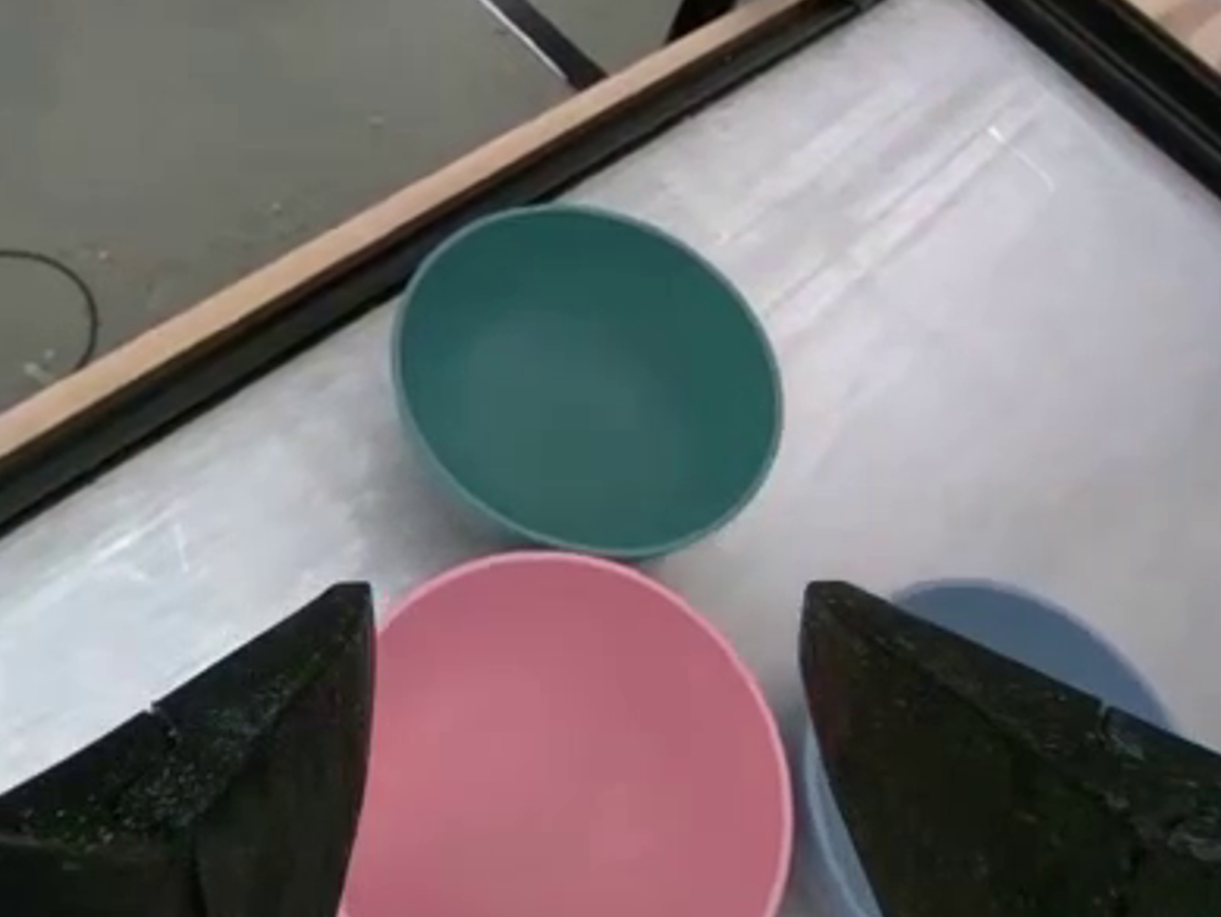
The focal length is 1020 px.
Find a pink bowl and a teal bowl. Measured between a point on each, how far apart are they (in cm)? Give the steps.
Pink bowl: pixel (569, 865), depth ≈ 35.5 cm
Teal bowl: pixel (585, 362), depth ≈ 44.2 cm
Gap in the image plane ≈ 18.4 cm
Depth gap = 44.2 - 35.5 = 8.7 cm
Straight-line distance = sqrt(gap in the image plane^2 + depth gap^2) = sqrt(18.4^2 + 8.7^2) = 20.4 cm
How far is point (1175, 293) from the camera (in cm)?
58.1
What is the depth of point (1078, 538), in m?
0.489
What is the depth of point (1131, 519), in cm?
50.0
